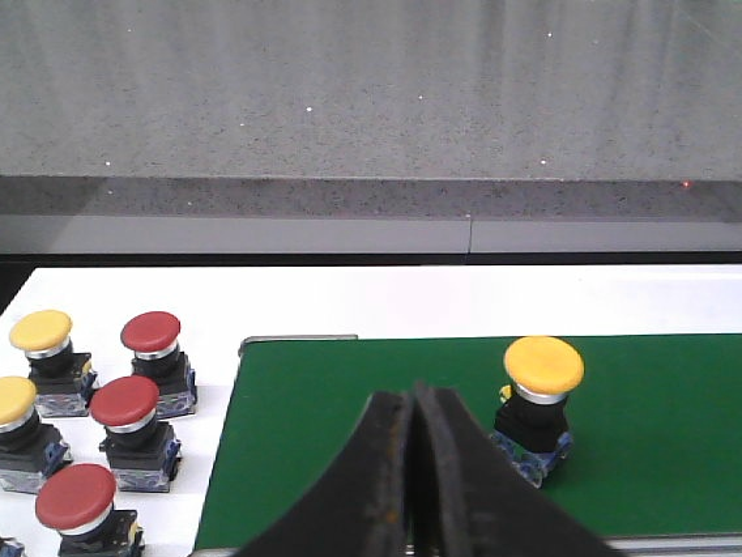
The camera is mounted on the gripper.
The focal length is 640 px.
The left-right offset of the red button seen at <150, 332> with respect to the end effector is 167 mm left.
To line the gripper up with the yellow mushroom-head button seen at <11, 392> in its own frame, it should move 233 mm left and 123 mm down.
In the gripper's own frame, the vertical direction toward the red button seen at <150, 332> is down.
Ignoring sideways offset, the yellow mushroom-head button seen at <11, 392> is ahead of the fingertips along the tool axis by 246 mm.
